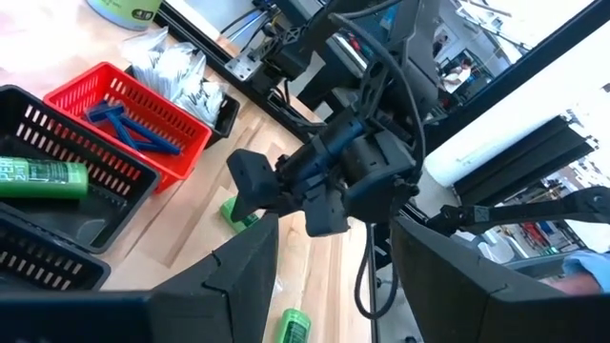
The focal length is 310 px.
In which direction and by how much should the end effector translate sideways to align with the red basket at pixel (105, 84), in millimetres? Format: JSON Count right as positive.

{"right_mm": -269}

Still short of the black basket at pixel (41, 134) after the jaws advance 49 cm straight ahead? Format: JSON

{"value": false}

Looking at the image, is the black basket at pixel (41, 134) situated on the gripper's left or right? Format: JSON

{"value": "left"}

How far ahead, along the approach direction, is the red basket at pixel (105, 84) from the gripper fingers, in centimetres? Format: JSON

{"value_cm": 30.8}

